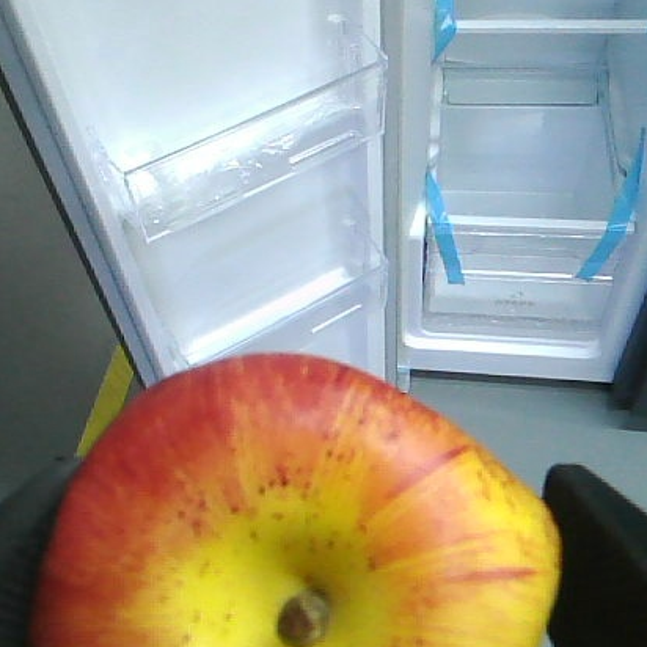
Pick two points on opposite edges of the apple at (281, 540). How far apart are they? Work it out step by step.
Actual span ≈ 6.4 cm
Opposite edges: (51, 540), (558, 540)
Apparent span = 558 − 51 = 507 px
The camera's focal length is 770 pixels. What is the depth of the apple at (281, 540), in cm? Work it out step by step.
Depth = focal length × actual span ÷ apparent span = 770 × 6.4 ÷ 507 = 9.7 cm
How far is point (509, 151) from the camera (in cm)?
141.6
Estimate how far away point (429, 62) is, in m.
0.99
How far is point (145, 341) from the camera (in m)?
0.88
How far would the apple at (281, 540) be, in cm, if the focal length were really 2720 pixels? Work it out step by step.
Depth = focal length × actual span ÷ apparent span = 2720 × 6.4 ÷ 507 = 34.3 cm
